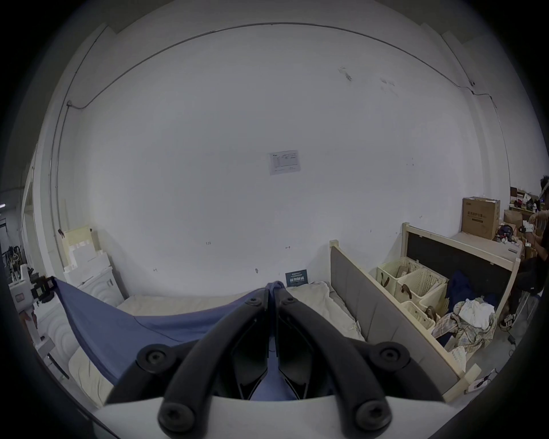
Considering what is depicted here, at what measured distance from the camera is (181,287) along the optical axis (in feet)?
4.08

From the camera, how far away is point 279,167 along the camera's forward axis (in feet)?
3.69

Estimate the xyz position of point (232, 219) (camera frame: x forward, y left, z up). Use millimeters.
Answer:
(1171, 311, 4)

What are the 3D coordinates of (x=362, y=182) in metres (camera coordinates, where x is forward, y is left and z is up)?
(1.167, -0.707, 0.301)

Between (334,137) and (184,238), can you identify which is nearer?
(334,137)

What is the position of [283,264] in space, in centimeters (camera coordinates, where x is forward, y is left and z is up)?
(124.6, -6.6, -34.8)

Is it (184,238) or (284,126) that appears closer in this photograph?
(284,126)

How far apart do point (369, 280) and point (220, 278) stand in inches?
43.02

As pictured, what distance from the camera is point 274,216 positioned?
118.2 cm

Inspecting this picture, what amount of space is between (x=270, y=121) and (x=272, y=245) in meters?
0.94

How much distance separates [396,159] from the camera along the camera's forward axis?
1143mm

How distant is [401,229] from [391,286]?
1.867ft

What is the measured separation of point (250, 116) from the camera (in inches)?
41.08

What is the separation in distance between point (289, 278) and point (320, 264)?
285 mm

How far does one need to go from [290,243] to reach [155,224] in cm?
114.8

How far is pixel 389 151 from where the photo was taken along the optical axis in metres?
1.13

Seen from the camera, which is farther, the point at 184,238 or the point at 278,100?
the point at 184,238

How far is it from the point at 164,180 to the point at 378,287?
1544mm

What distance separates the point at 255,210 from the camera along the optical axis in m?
1.17

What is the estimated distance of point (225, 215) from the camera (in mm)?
1165

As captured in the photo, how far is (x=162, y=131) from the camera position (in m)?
1.01
